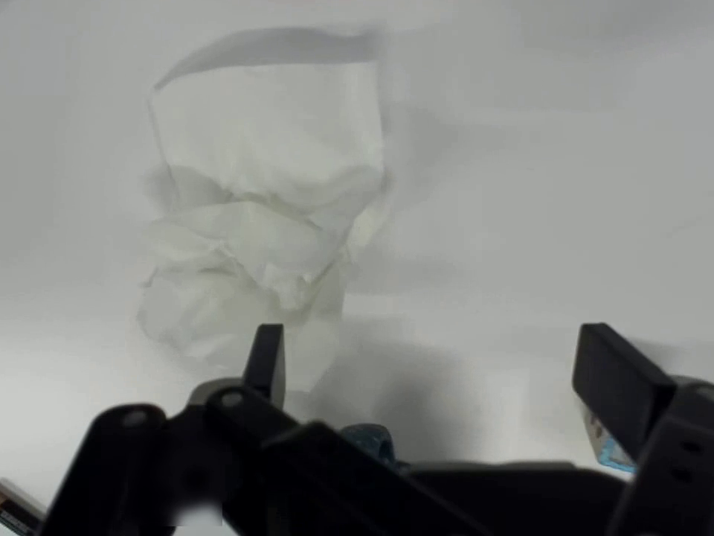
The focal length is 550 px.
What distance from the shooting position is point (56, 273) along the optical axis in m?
0.313

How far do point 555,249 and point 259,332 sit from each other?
158mm

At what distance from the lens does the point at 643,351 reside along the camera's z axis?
25.9cm

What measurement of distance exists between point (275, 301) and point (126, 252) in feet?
0.296

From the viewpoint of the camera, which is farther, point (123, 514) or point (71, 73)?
point (71, 73)

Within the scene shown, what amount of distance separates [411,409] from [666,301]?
13.1 centimetres

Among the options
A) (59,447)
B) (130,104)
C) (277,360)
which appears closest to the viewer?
(277,360)

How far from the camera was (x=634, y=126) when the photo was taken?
0.231 metres

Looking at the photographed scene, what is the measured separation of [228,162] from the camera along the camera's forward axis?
0.881 ft

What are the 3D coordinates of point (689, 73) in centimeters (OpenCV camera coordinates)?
(13.0, -7.6, 22.1)

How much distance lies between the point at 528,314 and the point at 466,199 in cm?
6.3

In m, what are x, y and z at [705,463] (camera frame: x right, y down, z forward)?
(0.056, 0.031, 0.091)

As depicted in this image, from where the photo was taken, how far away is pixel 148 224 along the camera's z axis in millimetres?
287

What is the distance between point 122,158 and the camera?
11.02 inches

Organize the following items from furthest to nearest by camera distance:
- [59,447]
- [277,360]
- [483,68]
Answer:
[59,447]
[483,68]
[277,360]

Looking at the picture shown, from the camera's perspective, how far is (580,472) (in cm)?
9.8

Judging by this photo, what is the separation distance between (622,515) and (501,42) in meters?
0.201

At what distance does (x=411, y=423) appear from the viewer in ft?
0.970

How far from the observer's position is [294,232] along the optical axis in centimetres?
27.3

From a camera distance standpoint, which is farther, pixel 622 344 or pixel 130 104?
pixel 130 104

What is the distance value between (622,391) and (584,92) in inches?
5.54

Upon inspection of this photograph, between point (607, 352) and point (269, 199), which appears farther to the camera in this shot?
point (269, 199)

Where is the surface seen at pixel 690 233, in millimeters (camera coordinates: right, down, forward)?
(141, -15, 240)
